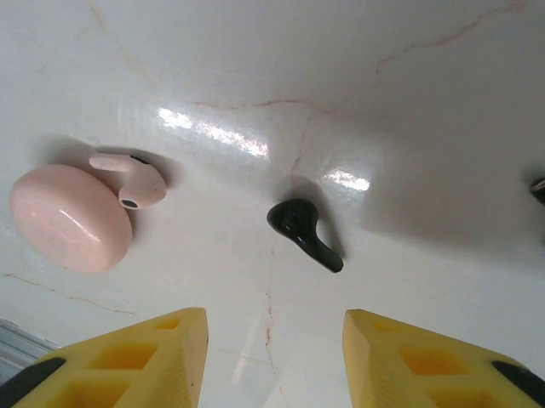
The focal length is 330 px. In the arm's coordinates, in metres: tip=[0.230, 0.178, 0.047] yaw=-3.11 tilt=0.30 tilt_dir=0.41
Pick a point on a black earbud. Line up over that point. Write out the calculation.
Black earbud: at (294, 217)
Where the gripper would land: (301, 246)
Error right in the picture ≈ -0.001 m
Error up in the picture ≈ 0.018 m
Picture right, in the arm's axes = (cos(yaw), sin(yaw)) = (cos(-3.11), sin(-3.11)) = (-1.000, -0.032)
Picture up, in the arm's axes = (-sin(yaw), cos(yaw)) = (0.032, -1.000)
Move = error right × picture right + error up × picture up = -0.001 × (-1.000, -0.032) + 0.018 × (0.032, -1.000) = (0.002, -0.018) m
Target = tip + move = (0.230, 0.178) + (0.002, -0.018) = (0.232, 0.160) m
Distance to move = √(0.002² + (-0.018)²) = 0.018 m
Already lined up (within 0.02 m)? 0.018 < 0.02, so yes
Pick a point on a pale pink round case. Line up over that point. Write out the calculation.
Pale pink round case: at (66, 212)
Where the gripper would land: (301, 246)
Error right in the picture ≈ -0.084 m
Error up in the picture ≈ 0.011 m
Picture right, in the arm's axes = (cos(yaw), sin(yaw)) = (cos(-3.11), sin(-3.11)) = (-1.000, -0.032)
Picture up, in the arm's axes = (-sin(yaw), cos(yaw)) = (0.032, -1.000)
Move = error right × picture right + error up × picture up = -0.084 × (-1.000, -0.032) + 0.011 × (0.032, -1.000) = (0.084, -0.008) m
Target = tip + move = (0.230, 0.178) + (0.084, -0.008) = (0.314, 0.170) m
Distance to move = √(0.084² + (-0.008)²) = 0.084 m
Already lined up (within 0.02 m)? 0.084 ≥ 0.02, so no
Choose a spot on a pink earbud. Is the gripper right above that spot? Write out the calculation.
Pink earbud: at (142, 190)
Where the gripper would land: (301, 246)
Error right in the picture ≈ -0.053 m
Error up in the picture ≈ 0.022 m
Picture right, in the arm's axes = (cos(yaw), sin(yaw)) = (cos(-3.11), sin(-3.11)) = (-1.000, -0.032)
Picture up, in the arm's axes = (-sin(yaw), cos(yaw)) = (0.032, -1.000)
Move = error right × picture right + error up × picture up = -0.053 × (-1.000, -0.032) + 0.022 × (0.032, -1.000) = (0.054, -0.020) m
Target = tip + move = (0.230, 0.178) + (0.054, -0.020) = (0.284, 0.158) m
Distance to move = √(0.054² + (-0.020)²) = 0.058 m
Lined up (within 0.02 m)? 0.058 ≥ 0.02, so no
